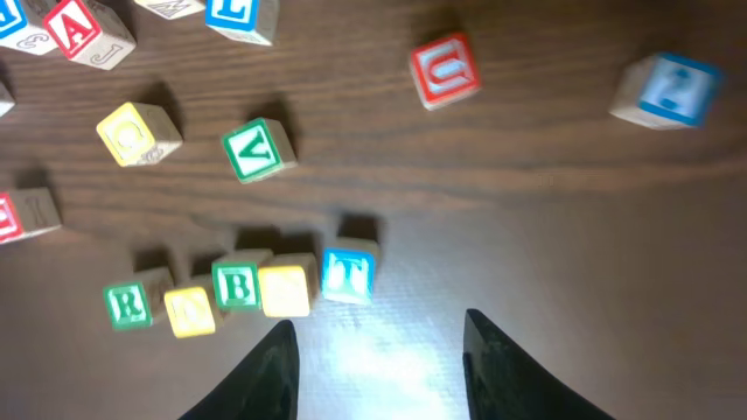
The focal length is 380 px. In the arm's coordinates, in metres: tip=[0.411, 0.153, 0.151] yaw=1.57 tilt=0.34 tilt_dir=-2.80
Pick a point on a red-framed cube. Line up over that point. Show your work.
Red-framed cube: at (441, 62)
Where the gripper would land: (399, 236)
Offset right in the image ≈ 0.023 m
Offset up in the image ≈ 0.102 m
Image right, in the arm's axes = (cos(yaw), sin(yaw)) = (cos(1.57), sin(1.57)) = (0.001, 1.000)
Image up, in the arm's axes = (-sin(yaw), cos(yaw)) = (-1.000, 0.001)
Move = offset right * image right + offset up * image up = 0.023 * (0.001, 1.000) + 0.102 * (-1.000, 0.001) = (-0.102, 0.023) m
Goal = tip + move = (0.411, 0.153) + (-0.102, 0.023) = (0.309, 0.176) m
Distance to move = sqrt((-0.102)^2 + 0.023^2) = 0.105 m
Lined up already (within 0.02 m)? 0.105 >= 0.02, so no
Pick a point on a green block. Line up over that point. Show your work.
Green block: at (125, 298)
Where the gripper would land: (399, 236)
Offset right in the image ≈ -0.179 m
Offset up in the image ≈ -0.042 m
Image right, in the arm's axes = (cos(yaw), sin(yaw)) = (cos(1.57), sin(1.57)) = (0.001, 1.000)
Image up, in the arm's axes = (-sin(yaw), cos(yaw)) = (-1.000, 0.001)
Move = offset right * image right + offset up * image up = -0.179 * (0.001, 1.000) + (-0.042) * (-1.000, 0.001) = (0.042, -0.179) m
Goal = tip + move = (0.411, 0.153) + (0.042, -0.179) = (0.453, -0.026) m
Distance to move = sqrt(0.042^2 + (-0.179)^2) = 0.184 m
Lined up already (within 0.02 m)? 0.184 >= 0.02, so no
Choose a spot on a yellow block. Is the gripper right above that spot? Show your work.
Yellow block: at (123, 130)
Where the gripper would land: (399, 236)
Offset right in the image ≈ -0.168 m
Offset up in the image ≈ 0.067 m
Image right, in the arm's axes = (cos(yaw), sin(yaw)) = (cos(1.57), sin(1.57)) = (0.001, 1.000)
Image up, in the arm's axes = (-sin(yaw), cos(yaw)) = (-1.000, 0.001)
Move = offset right * image right + offset up * image up = -0.168 * (0.001, 1.000) + 0.067 * (-1.000, 0.001) = (-0.067, -0.168) m
Goal = tip + move = (0.411, 0.153) + (-0.067, -0.168) = (0.344, -0.015) m
Distance to move = sqrt((-0.067)^2 + (-0.168)^2) = 0.181 m
Lined up (within 0.02 m)? 0.181 >= 0.02, so no
